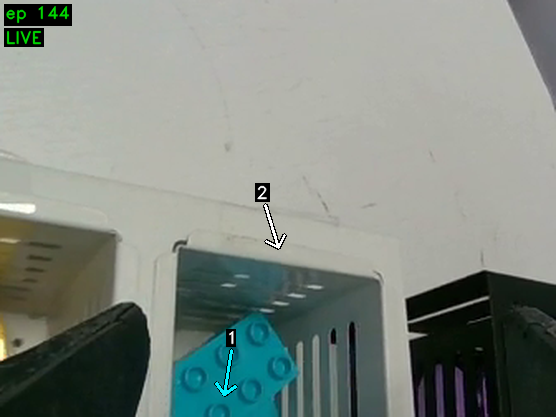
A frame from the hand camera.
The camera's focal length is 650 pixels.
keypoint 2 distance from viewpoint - 8.3 inches
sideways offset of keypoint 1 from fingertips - left: 1.6 inches
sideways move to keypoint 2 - left: 0.7 inches
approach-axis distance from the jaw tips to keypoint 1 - 1.1 inches
